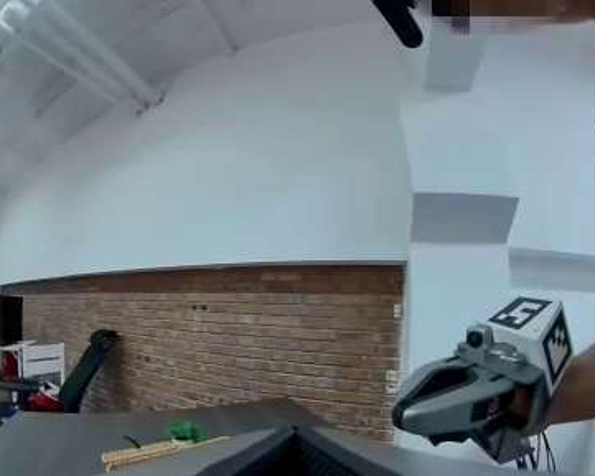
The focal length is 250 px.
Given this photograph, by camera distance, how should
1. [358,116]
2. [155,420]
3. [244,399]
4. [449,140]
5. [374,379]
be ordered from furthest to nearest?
[358,116] → [244,399] → [374,379] → [449,140] → [155,420]

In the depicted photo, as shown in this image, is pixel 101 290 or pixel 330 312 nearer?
pixel 330 312

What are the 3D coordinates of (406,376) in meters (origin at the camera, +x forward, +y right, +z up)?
(0.858, 0.454, -0.541)

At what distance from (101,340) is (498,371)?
201.5cm

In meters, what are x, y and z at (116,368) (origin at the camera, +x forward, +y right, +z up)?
(1.399, -1.351, -0.887)

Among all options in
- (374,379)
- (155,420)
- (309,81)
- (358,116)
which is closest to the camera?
(155,420)

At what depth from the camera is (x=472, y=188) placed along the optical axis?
2.716 feet

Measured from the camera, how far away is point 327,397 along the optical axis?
1032mm

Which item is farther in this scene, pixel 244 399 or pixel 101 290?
pixel 101 290

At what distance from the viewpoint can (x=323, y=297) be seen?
1192 mm

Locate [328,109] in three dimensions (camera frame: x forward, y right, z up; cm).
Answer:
(135.1, 16.9, 70.7)

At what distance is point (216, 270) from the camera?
139.2 cm

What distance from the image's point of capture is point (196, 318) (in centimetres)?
133.8

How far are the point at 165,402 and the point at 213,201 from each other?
50.75 inches

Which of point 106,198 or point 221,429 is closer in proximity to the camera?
point 221,429

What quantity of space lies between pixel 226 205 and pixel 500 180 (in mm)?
1237

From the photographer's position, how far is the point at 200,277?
4.626 ft

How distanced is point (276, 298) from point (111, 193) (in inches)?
61.10

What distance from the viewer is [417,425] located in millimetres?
152

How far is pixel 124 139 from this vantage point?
1849 millimetres

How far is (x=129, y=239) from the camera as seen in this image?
1.486 metres

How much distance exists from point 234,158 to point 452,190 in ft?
3.589

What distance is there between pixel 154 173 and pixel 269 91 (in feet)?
2.986
